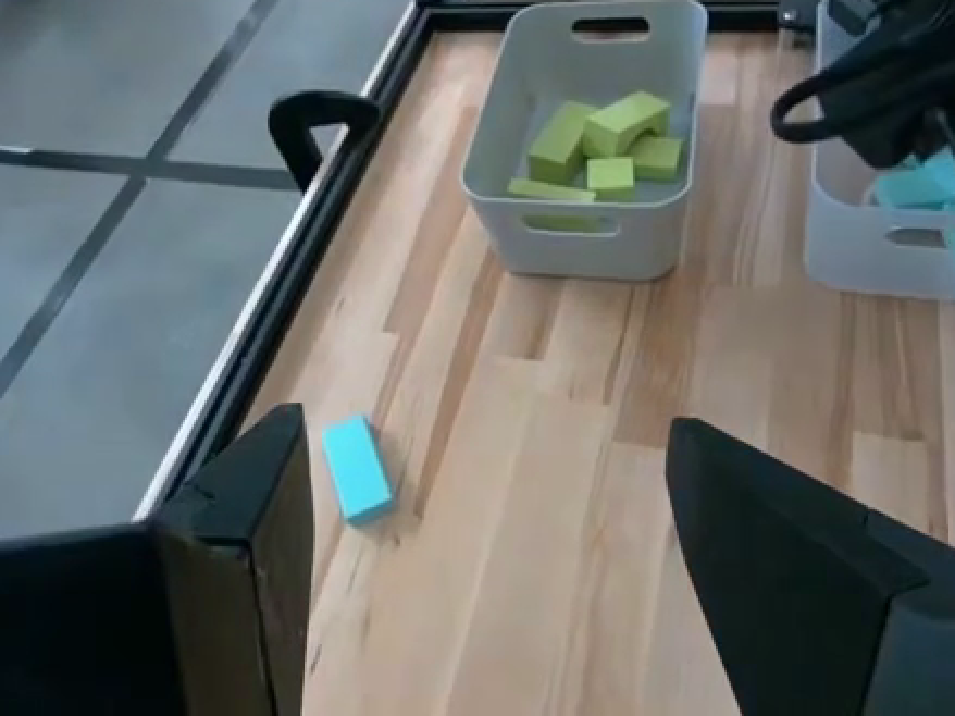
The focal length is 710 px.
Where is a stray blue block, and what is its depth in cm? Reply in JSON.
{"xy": [357, 468], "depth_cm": 41.0}
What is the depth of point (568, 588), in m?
0.363
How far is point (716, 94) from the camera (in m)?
0.541
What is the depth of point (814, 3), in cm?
54.0
